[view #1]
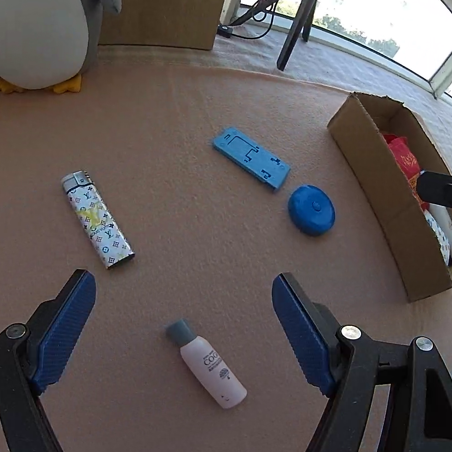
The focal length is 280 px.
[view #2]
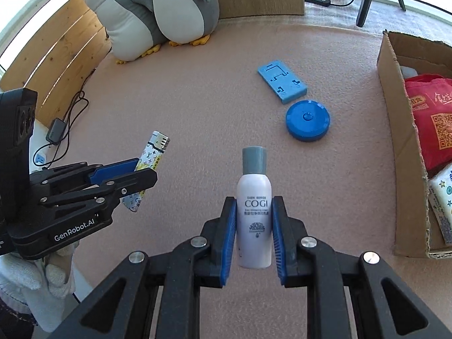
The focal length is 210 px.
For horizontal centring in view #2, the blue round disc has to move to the left.
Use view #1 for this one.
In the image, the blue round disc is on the right.
